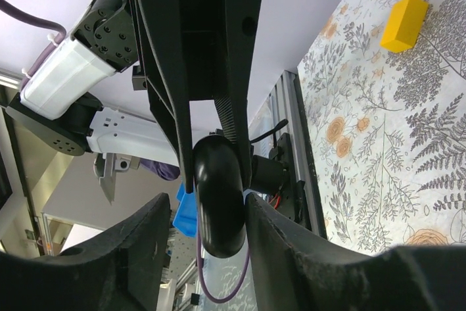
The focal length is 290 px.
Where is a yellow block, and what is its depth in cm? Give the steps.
Pixel: (407, 14)
Edge pixels: (389, 19), (419, 30)
Size in the image = √((419 - 389)² + (30 - 19)²) = 32 px
True size ≈ 3.3 cm
Depth = focal length · true size / size in the image = 290 · 3.3 / 32 = 29.9 cm
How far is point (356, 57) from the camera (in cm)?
41.2
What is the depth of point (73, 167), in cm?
242.8
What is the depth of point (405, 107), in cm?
29.8
